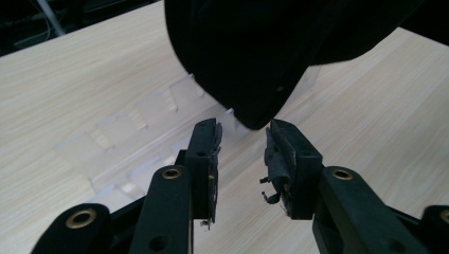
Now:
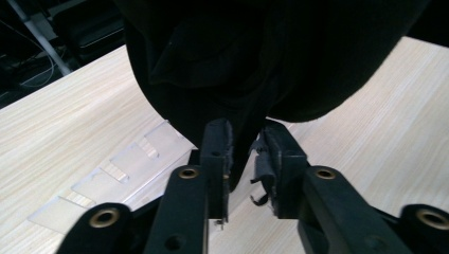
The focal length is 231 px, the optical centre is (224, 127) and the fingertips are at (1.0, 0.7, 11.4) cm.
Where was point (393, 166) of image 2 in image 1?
[395, 145]
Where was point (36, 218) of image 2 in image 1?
[61, 149]
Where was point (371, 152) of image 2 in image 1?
[377, 131]
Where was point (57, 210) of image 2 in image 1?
[81, 145]
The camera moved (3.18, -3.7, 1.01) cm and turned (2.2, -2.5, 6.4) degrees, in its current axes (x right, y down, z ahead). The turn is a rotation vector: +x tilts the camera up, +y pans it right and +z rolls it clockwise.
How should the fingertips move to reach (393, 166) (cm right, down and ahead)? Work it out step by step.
In image 1: (395, 145)
Lens distortion: small
With the camera's turn undone = (395, 145) rotated by (-2.2, 2.5, -6.4) degrees = (413, 134)
Shift in y = 134 - 166 = -32 px
Pixels from centre = 134 - 127 = 7 px
Depth = (focal length * move down - pixels from centre * move ahead) / shift = (231 * (-3.7) - 7 * 1.01) / (-32) = (-854.7 - 7.07) / (-32) = -861.77 / (-32) = 26.9 cm
Right of the camera: about 19.9 cm
Down from the camera: about 4.7 cm
From the fingertips = (right, down, depth) - fingertips = (19.9, 4.7, 26.9) - (1.0, 0.7, 11.4) = (18.9, 4.0, 15.5) cm
Is that point where the fingertips would close? no
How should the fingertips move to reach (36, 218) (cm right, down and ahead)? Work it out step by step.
In image 1: (61, 149)
Lens distortion: small
With the camera's turn undone = (61, 149) rotated by (-2.2, 2.5, -6.4) degrees = (79, 174)
Shift in y = 174 - 218 = -44 px
Pixels from centre = 174 - 127 = 47 px
Depth = (focal length * move down - pixels from centre * move ahead) / shift = (231 * (-3.7) - 47 * 1.01) / (-44) = (-854.7 - 47.47) / (-44) = -902.17 / (-44) = 20.5 cm
Right of the camera: about -16.9 cm
Down from the camera: about 8.2 cm
From the fingertips = (right, down, depth) - fingertips = (-16.9, 8.2, 20.5) - (1.0, 0.7, 11.4) = (-17.9, 7.5, 9.1) cm
Is that point where the fingertips would close? no
